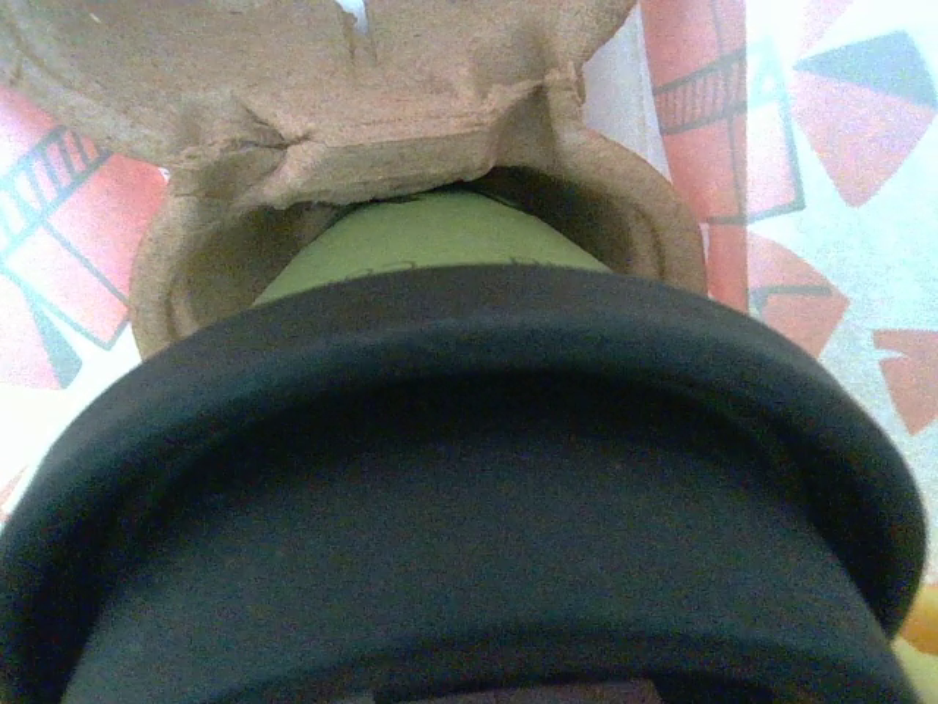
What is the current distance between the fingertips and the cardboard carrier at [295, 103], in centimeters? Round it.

10 centimeters.

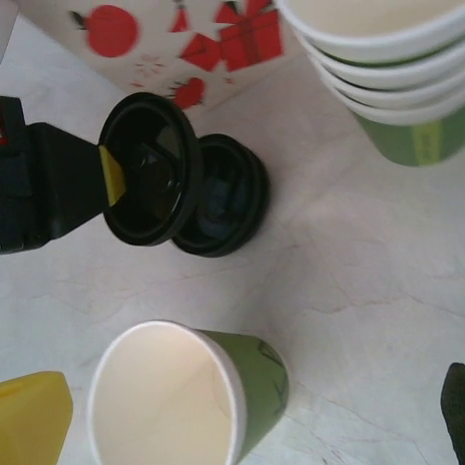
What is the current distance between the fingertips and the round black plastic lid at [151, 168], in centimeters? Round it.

18 centimeters.

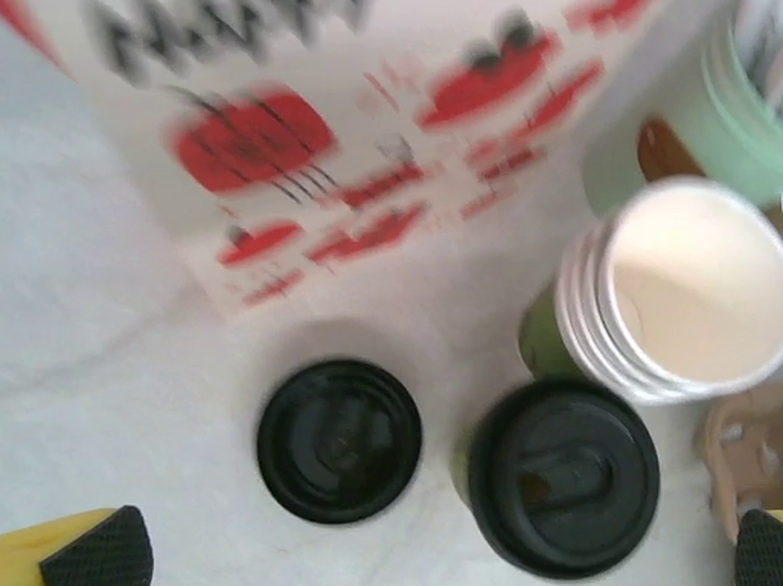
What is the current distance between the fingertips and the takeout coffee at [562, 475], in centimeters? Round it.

17 centimeters.

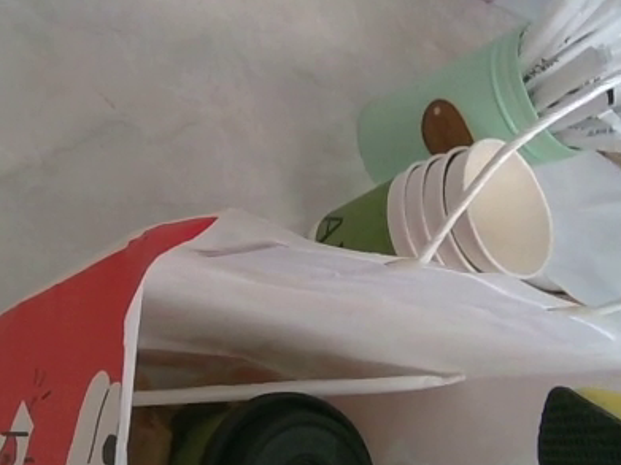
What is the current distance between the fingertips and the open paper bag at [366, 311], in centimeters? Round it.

15 centimeters.

